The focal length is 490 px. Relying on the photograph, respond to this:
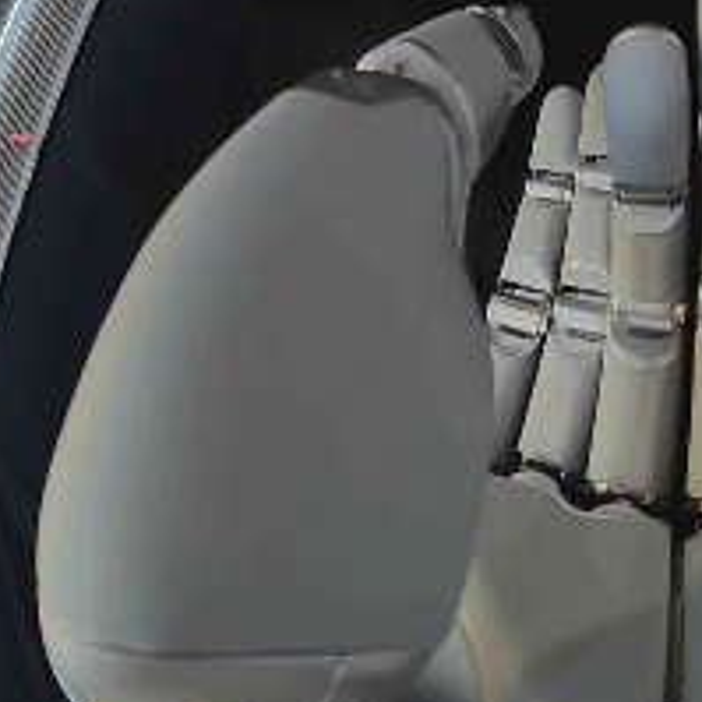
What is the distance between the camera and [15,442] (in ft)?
3.733

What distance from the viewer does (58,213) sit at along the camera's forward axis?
3.874 ft

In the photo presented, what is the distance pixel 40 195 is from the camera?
4.126ft

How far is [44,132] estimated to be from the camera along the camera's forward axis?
4.314ft

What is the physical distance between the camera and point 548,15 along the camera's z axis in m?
0.565

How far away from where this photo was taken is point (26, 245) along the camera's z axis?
125.9 centimetres
